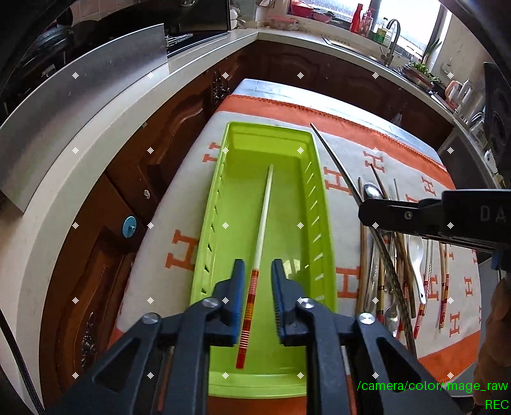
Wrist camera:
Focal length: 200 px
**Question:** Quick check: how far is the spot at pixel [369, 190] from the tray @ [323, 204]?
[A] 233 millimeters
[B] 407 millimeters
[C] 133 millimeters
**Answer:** [C]

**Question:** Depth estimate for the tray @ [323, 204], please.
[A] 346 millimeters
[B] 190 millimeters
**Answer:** [B]

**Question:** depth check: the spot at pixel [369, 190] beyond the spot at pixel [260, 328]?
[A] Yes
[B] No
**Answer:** [A]

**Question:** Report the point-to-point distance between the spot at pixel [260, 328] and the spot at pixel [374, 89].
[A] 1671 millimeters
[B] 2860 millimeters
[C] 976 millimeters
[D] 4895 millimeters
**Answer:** [C]

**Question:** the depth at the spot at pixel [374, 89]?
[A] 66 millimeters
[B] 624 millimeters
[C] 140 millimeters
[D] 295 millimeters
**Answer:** [B]

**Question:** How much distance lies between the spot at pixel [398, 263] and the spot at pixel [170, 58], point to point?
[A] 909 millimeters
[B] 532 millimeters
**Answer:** [B]

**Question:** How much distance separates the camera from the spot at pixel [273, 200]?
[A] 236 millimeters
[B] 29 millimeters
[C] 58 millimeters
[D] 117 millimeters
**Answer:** [A]

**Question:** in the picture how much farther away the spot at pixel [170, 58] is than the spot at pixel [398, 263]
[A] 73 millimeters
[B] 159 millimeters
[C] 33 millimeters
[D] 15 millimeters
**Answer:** [A]

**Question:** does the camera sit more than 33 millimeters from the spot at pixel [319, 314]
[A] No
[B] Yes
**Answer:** [B]

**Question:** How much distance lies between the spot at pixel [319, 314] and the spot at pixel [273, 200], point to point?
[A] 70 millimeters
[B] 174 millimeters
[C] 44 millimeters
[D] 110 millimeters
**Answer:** [B]

